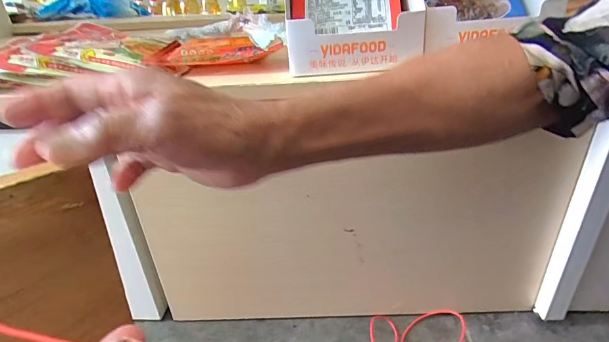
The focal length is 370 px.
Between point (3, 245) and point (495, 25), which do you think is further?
point (495, 25)

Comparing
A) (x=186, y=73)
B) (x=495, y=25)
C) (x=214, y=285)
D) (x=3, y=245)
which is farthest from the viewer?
(x=214, y=285)

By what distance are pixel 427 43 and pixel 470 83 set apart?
116mm

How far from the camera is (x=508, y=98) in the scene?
0.232 metres

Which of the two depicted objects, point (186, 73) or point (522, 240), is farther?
point (522, 240)

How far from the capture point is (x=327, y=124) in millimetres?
214

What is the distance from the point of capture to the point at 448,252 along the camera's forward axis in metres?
0.439

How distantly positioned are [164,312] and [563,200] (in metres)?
0.514

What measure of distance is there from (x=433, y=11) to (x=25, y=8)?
4.527 ft

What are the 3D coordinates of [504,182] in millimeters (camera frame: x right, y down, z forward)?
(221, 13, 400)

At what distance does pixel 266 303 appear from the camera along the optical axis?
0.481 metres

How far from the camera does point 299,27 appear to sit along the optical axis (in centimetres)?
31.2

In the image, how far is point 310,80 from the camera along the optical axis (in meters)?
0.330

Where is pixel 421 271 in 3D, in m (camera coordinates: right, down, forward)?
(0.145, 0.124, 0.449)

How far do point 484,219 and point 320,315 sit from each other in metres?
0.241

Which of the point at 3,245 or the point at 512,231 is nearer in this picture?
the point at 3,245

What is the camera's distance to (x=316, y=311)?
0.484 m

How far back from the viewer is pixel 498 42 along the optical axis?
237 millimetres

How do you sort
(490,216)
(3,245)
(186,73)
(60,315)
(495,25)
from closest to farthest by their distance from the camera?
(3,245) → (60,315) → (495,25) → (186,73) → (490,216)

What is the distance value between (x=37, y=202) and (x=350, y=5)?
12.68 inches

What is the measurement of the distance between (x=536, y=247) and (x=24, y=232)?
0.485 m

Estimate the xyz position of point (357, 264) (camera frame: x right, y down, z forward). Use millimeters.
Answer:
(64, 113, 442)

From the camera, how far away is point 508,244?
1.410 ft
